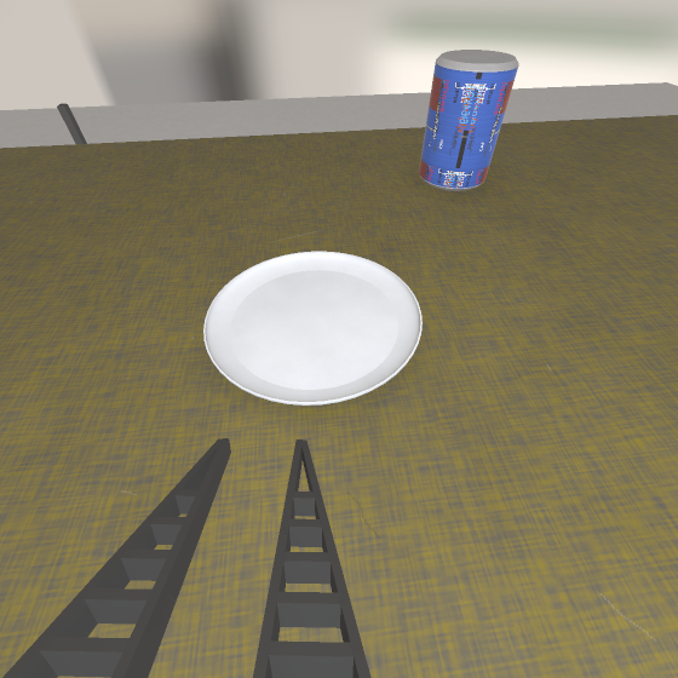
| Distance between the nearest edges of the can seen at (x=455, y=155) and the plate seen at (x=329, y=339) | 17 cm |
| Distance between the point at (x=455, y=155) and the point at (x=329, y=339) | 25 cm |
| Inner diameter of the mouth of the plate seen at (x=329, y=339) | 14 cm |
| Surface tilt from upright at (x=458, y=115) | 0 deg |
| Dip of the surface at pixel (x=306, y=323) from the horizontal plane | 0 deg |
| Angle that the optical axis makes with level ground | 47 deg |
